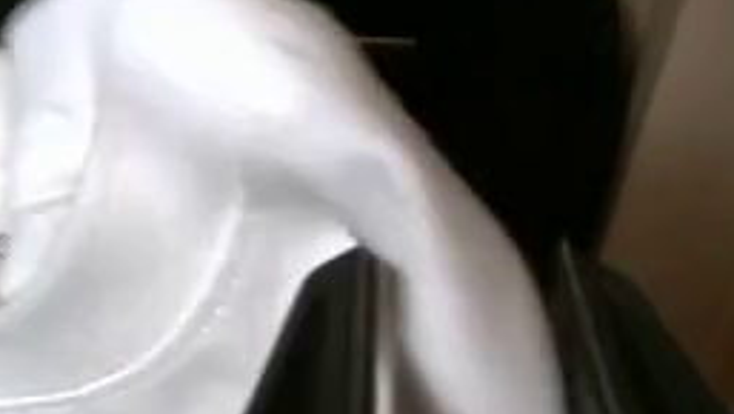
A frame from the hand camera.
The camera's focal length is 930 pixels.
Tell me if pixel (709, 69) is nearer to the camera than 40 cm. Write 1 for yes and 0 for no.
0
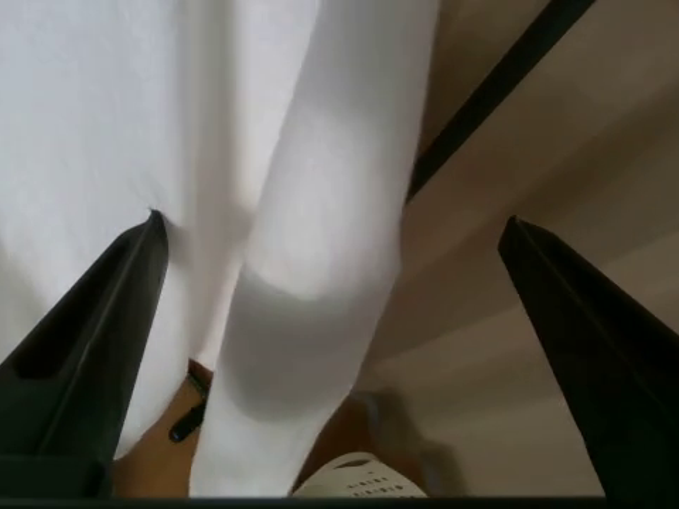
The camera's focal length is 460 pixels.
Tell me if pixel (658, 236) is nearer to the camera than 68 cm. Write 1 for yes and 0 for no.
1
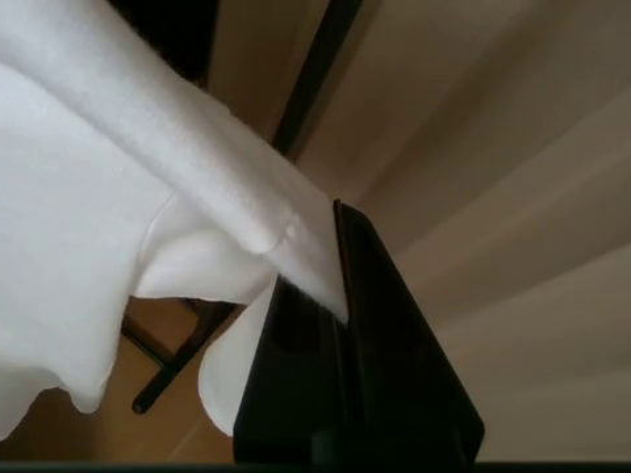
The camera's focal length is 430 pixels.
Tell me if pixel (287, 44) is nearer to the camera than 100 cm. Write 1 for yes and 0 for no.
1
